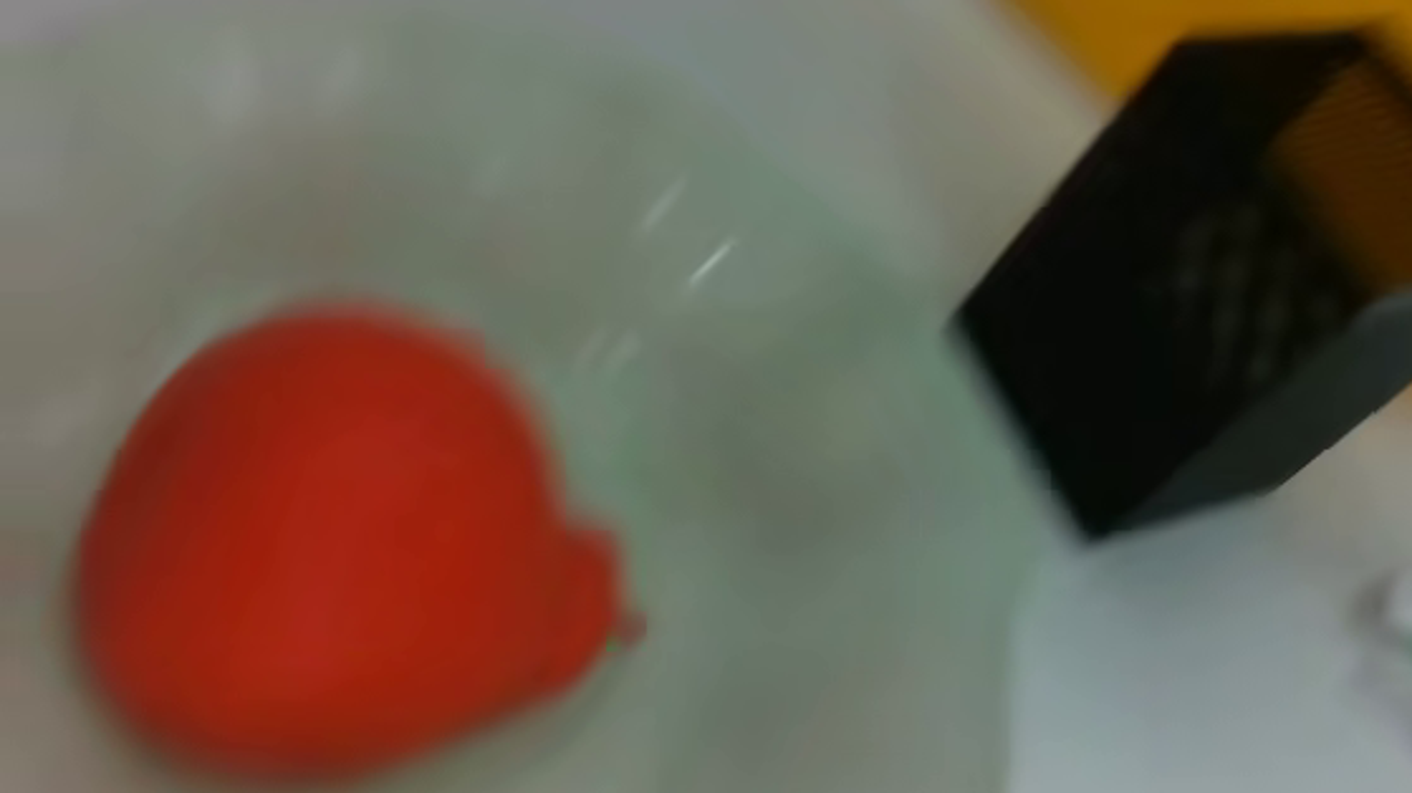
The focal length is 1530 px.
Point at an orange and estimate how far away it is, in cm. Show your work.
Pixel: (329, 544)
Opposite edges: (223, 339), (420, 754)
Size in pixels = √((420 - 223)² + (754 - 339)²) = 459 px
Real size ≈ 7.8 cm
Depth = focal length · real size / size in pixels = 1530 · 7.8 / 459 = 26.0 cm
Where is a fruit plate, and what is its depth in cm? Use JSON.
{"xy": [860, 483], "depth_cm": 34.8}
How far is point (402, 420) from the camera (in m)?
0.25
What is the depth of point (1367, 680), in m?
0.39
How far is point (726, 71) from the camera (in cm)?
43.0
